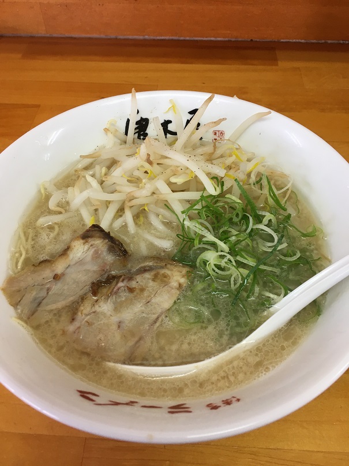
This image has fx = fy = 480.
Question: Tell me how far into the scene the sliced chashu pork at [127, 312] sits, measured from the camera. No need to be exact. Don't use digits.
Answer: ten inches

